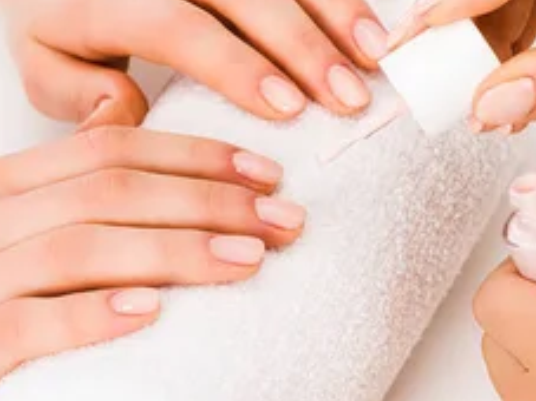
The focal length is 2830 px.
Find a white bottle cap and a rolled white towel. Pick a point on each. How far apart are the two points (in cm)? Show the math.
White bottle cap: at (440, 74), depth ~ 79.6 cm
Rolled white towel: at (232, 362), depth ~ 79.0 cm
Offset in the image plane ~ 10.0 cm
Depth offset = 79.6 - 79.0 = 0.6 cm
Total distance = sqrt(offset in the image plane**2 + depth offset**2) = sqrt(10.0**2 + 0.6**2) = 10.0 cm
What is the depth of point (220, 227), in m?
0.817
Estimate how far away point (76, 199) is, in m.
0.834
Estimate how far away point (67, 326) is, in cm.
79.8
